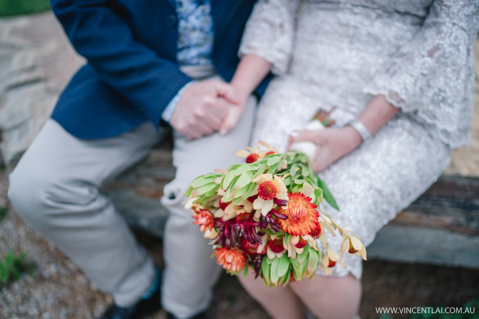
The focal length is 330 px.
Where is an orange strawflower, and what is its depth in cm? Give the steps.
Location: (299, 215)
Opposite edges: (298, 192), (301, 234)
Size in pixels = sqrt((301 - 298)^2 + (234 - 192)^2) = 42 px
True size ≈ 6.5 cm
Distance = focal length * true size / size in pixels = 330 * 6.5 / 42 = 51.1 cm
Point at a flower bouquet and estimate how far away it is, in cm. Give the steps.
Location: (269, 217)
Opposite edges: (194, 180), (365, 259)
Size in pixels = sqrt((365 - 194)^2 + (259 - 180)^2) = 188 px
True size ≈ 32.0 cm
Distance = focal length * true size / size in pixels = 330 * 32.0 / 188 = 56.2 cm
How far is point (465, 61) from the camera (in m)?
0.73
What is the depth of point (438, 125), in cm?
76.6
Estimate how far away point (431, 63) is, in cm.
72.7
